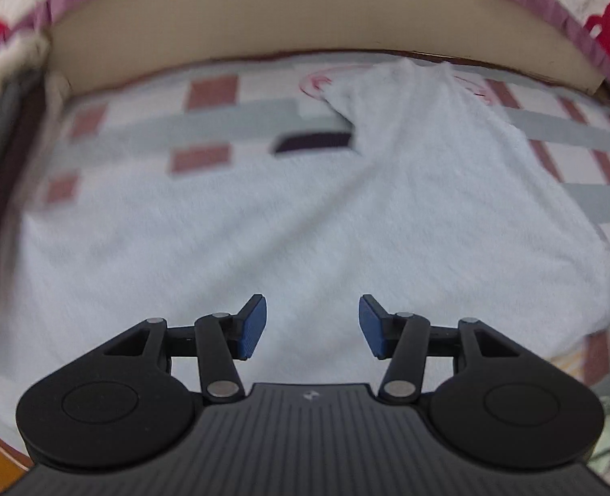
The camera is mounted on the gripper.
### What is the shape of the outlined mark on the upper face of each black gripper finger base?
Oval

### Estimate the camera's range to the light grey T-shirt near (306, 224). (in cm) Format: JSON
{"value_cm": 25.2}

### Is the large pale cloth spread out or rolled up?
Spread out

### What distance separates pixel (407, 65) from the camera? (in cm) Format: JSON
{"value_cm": 33.5}

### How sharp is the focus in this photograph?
The image is somewhat soft, with noticeable blur toward the left side.

